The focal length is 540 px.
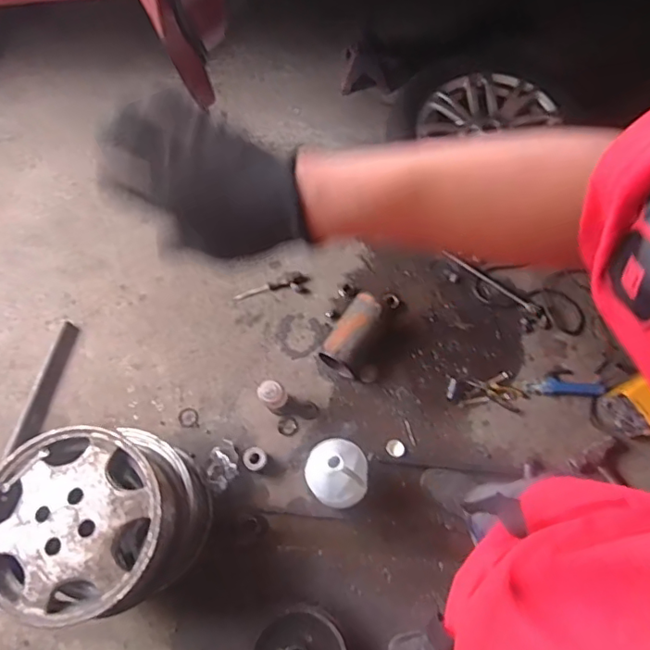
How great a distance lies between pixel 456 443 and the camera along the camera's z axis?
4.494ft

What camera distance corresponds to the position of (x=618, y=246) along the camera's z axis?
293 mm

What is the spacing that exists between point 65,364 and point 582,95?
6.299ft

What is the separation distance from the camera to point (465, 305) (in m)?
1.526

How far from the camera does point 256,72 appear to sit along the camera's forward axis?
6.397 ft

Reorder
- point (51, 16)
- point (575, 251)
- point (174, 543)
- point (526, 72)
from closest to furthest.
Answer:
point (575, 251), point (174, 543), point (526, 72), point (51, 16)

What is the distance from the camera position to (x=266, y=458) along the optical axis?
1.389 meters

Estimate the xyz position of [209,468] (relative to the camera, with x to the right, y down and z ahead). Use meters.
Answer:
(-0.303, 0.379, 1.418)

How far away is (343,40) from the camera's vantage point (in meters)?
1.802

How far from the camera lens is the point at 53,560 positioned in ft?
3.446

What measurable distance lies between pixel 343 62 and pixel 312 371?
102.9 cm

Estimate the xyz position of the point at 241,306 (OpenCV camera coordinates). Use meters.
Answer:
(-0.241, -0.052, 1.575)

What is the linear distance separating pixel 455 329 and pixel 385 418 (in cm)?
31.8

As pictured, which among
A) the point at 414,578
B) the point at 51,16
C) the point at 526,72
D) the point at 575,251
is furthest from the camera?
the point at 51,16

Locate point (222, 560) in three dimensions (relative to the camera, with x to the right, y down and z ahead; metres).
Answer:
(-0.251, 0.581, 1.312)

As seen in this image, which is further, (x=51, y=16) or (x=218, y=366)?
(x=51, y=16)

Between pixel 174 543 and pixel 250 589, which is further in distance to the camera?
pixel 250 589

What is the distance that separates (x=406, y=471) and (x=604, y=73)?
4.960 ft

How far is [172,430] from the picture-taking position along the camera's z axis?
1458 mm

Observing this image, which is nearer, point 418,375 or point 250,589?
point 250,589

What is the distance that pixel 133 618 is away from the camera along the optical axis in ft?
4.150

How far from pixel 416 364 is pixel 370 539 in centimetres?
47.3

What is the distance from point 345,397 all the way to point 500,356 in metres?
0.434
